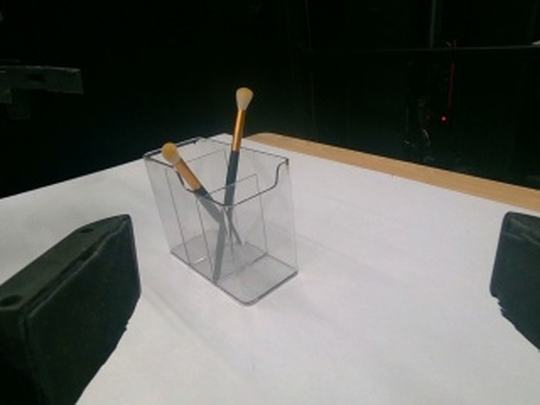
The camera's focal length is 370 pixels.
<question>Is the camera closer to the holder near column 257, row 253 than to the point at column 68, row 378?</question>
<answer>No</answer>
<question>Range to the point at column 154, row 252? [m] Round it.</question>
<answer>Roughly 0.37m</answer>
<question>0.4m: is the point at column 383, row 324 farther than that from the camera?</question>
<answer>No</answer>
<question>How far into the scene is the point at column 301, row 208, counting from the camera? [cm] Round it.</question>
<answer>Roughly 42cm</answer>
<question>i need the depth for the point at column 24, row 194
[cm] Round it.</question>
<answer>Roughly 55cm</answer>
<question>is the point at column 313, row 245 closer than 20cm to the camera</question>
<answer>No</answer>
